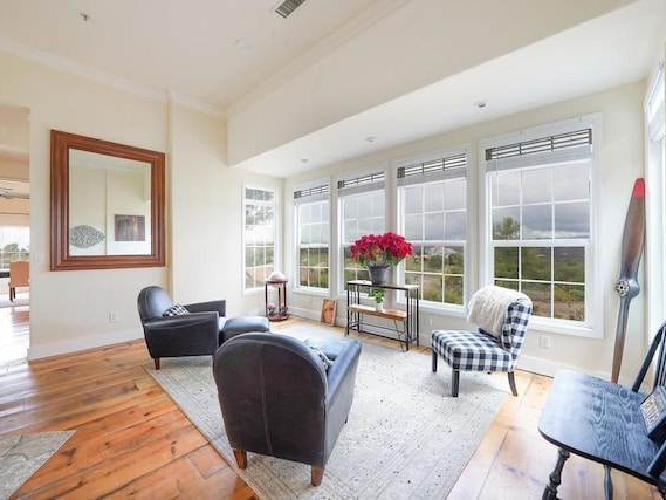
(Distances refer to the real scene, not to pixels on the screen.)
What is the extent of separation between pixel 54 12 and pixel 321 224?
384 centimetres

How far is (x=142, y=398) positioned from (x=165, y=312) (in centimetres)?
88

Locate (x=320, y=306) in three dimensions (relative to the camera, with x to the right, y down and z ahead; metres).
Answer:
(-0.23, 0.94, 5.06)

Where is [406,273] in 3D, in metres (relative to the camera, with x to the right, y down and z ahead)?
(0.98, 0.31, 4.09)

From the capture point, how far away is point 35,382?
269cm

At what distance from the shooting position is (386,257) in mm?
3833

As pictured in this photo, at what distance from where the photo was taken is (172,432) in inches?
79.4

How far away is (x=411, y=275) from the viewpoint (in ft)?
13.3

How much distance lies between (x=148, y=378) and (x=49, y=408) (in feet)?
2.30

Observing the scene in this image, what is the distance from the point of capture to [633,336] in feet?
8.47

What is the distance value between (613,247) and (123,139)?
546 centimetres

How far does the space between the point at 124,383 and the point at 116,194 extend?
2.45 meters

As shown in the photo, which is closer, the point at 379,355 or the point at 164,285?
the point at 379,355

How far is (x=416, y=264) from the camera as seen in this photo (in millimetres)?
3997

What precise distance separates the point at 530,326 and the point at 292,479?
264 cm

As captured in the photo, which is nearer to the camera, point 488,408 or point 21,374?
point 488,408

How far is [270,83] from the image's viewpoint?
3828 millimetres

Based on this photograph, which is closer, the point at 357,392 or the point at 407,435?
the point at 407,435

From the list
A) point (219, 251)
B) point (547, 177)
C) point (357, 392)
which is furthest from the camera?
point (219, 251)

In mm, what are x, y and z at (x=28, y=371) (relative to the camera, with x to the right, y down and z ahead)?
(-3068, 1225, 2912)

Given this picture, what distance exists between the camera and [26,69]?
315 cm

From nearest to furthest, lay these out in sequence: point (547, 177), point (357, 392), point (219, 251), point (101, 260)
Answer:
point (357, 392), point (547, 177), point (101, 260), point (219, 251)

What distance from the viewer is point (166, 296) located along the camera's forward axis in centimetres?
337
